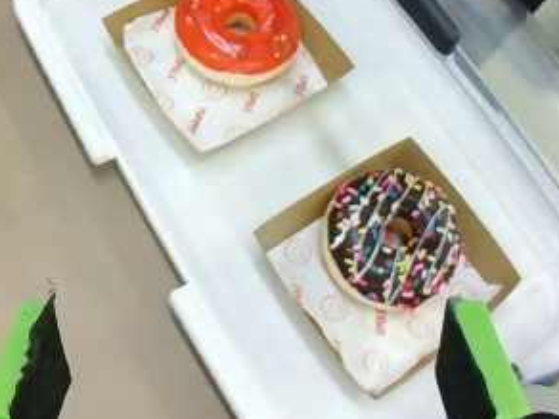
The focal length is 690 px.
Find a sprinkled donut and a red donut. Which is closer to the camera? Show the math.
Sprinkled donut: at (395, 247), depth ≈ 42.8 cm
Red donut: at (238, 23), depth ≈ 50.8 cm
Compare the depths: 42.8 < 50.8
Answer: sprinkled donut
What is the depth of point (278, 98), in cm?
49.5
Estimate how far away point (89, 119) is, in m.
0.456
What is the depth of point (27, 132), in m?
0.472
